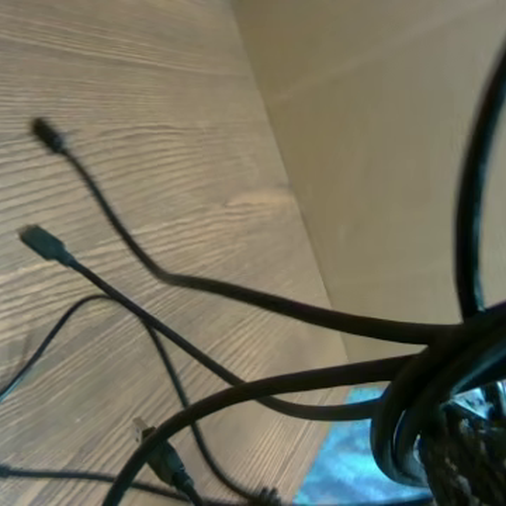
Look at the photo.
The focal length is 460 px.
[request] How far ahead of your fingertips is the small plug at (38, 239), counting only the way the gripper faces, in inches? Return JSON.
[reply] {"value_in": 11.8}
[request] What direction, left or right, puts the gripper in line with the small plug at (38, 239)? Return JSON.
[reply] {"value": "left"}
